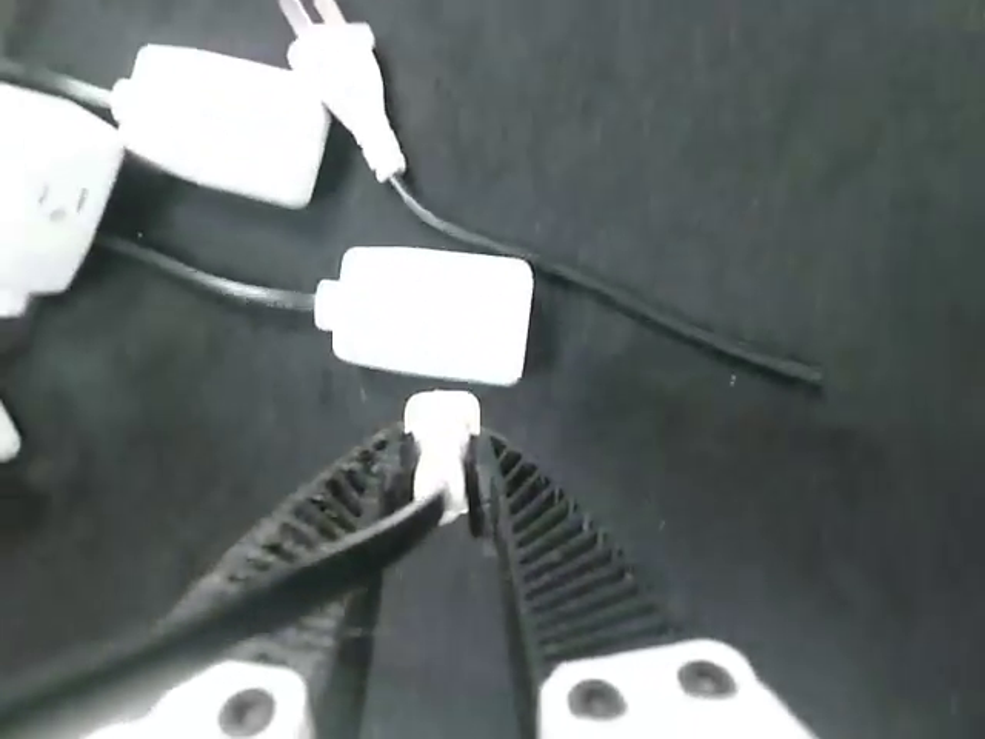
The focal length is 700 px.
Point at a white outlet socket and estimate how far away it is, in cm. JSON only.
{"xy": [54, 193], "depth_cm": 17.8}
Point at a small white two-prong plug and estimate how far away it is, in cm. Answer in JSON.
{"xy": [442, 441], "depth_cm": 13.1}
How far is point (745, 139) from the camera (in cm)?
19.6
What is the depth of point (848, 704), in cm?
18.3
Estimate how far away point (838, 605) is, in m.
0.185
